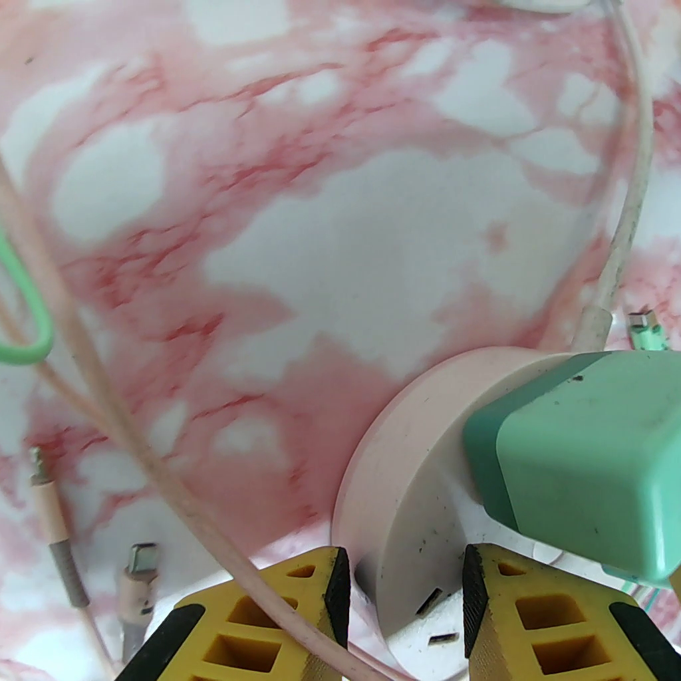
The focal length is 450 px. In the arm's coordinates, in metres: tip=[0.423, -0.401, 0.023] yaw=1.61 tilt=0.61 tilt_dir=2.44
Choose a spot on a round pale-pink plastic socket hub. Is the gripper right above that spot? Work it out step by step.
Round pale-pink plastic socket hub: at (402, 466)
Spot straight below the gripper: (378, 549)
Error right in the picture ≈ 0.003 m
Error up in the picture ≈ 0.021 m
Picture right, in the arm's axes = (cos(yaw), sin(yaw)) = (cos(1.61), sin(1.61)) = (-0.039, 0.999)
Picture up, in the arm's axes = (-sin(yaw), cos(yaw)) = (-0.999, -0.039)
Move = error right · picture right + error up · picture up = 0.003 · (-0.039, 0.999) + 0.021 · (-0.999, -0.039) = (-0.021, 0.002) m
Target = tip + move = (0.423, -0.401) + (-0.021, 0.002) = (0.402, -0.399) m
Distance to move = √((-0.021)² + 0.002²) = 0.021 m
Lined up (within 0.02 m)? 0.021 ≥ 0.02, so no
